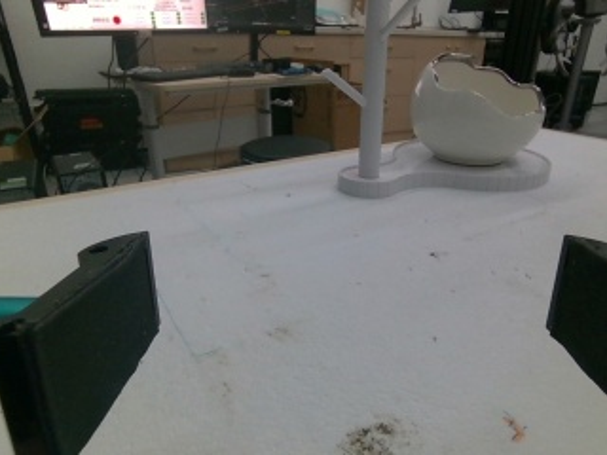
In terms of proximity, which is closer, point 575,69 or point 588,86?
point 575,69

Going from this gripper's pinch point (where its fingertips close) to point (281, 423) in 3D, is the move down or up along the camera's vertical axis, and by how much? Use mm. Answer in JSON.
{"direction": "down", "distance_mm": 69}

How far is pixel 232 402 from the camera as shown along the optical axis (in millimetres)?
169

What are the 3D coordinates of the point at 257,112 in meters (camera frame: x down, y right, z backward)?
(-0.574, -0.231, -2.063)

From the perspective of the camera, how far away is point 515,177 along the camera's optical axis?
39.6 centimetres

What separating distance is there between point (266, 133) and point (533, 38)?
1932 mm

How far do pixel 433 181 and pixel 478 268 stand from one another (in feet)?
0.528

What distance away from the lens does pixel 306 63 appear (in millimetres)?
2286

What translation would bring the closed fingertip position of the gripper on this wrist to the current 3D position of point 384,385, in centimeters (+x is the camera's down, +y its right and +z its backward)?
(6.1, 2.3, -6.3)

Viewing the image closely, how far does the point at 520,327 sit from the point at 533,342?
11mm

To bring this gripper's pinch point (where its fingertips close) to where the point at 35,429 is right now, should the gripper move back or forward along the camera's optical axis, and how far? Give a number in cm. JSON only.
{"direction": "back", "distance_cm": 5.9}

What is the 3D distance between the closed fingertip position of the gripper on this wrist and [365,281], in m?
0.143

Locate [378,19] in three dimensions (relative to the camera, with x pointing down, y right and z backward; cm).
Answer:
(-16.9, 6.1, -33.2)

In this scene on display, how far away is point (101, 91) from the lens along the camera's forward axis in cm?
243.1

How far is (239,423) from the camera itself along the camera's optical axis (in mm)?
160

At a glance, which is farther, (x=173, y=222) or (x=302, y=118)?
(x=302, y=118)

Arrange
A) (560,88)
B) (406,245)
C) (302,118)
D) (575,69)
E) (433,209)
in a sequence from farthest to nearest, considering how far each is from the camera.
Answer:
(560,88)
(575,69)
(302,118)
(433,209)
(406,245)

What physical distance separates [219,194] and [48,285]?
175 mm

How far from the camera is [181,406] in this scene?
16.8cm

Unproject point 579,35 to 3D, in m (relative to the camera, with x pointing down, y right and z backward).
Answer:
(-1.412, 2.023, -2.953)

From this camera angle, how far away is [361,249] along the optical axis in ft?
0.955

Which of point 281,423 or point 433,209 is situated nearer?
point 281,423

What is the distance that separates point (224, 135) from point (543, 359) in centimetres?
197.3

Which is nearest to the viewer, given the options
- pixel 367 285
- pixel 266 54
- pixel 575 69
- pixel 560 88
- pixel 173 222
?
pixel 367 285

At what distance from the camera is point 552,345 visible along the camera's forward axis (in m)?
0.198

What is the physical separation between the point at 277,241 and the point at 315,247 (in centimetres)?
2.9

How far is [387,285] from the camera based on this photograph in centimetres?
24.8
